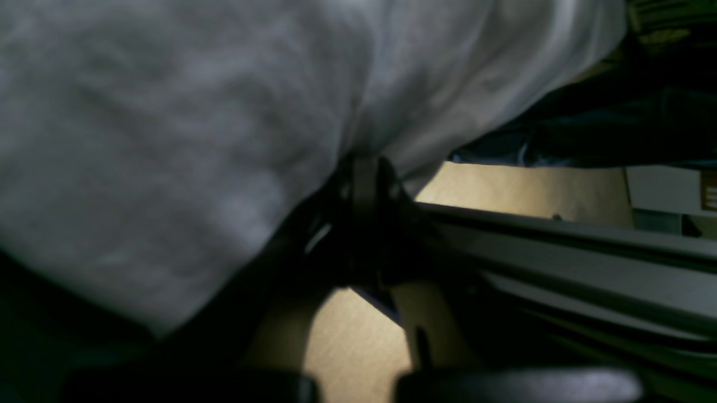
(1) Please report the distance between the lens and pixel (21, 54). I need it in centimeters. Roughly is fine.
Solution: 8 centimeters
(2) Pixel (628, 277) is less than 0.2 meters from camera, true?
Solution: yep
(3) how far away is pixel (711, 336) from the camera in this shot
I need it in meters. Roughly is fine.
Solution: 0.11 meters
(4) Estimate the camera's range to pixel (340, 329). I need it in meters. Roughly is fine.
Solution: 1.11 meters
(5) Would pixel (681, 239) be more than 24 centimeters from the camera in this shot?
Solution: nope
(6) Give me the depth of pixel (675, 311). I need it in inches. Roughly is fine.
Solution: 5 inches
